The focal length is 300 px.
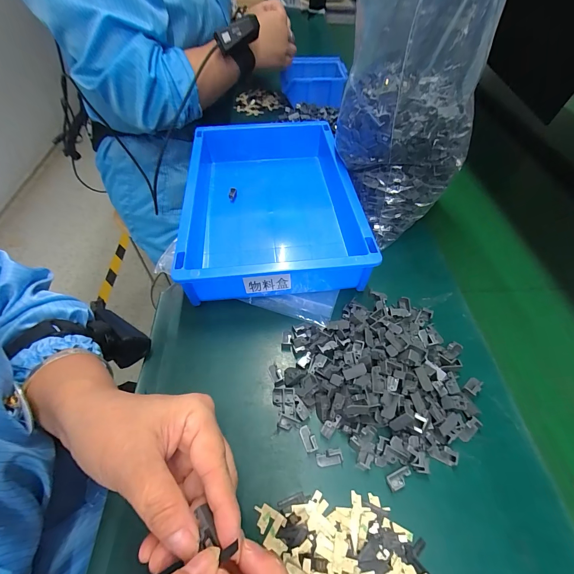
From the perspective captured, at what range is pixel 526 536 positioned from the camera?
0.219 meters

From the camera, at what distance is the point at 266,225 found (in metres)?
0.417

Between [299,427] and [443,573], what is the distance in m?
0.137

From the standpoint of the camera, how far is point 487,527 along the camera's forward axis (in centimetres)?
22.4

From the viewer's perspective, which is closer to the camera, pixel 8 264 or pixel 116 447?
pixel 116 447

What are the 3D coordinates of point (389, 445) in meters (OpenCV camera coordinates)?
(0.086, 0.133, 0.249)

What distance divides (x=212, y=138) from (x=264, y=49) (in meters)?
0.208

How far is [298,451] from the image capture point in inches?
10.04

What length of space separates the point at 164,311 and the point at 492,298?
0.386 metres

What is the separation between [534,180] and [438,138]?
1.478 feet

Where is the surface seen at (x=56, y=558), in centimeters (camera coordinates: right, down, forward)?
(-18.3, 21.6, 23.6)

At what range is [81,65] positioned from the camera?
1.371 ft

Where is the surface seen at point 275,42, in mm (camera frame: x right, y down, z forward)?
(-22, -445, 538)

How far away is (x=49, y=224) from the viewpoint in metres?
1.557

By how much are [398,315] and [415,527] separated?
17.8 cm

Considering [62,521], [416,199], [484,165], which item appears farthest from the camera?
[484,165]

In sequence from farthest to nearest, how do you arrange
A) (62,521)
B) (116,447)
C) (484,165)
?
1. (484,165)
2. (62,521)
3. (116,447)

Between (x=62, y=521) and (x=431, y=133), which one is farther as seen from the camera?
(x=431, y=133)

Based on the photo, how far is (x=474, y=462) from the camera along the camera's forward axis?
9.80 inches

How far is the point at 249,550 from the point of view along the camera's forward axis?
15.2 centimetres

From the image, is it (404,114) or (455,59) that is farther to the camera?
(404,114)

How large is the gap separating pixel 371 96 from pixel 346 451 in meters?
0.367

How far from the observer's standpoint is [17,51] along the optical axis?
1145mm
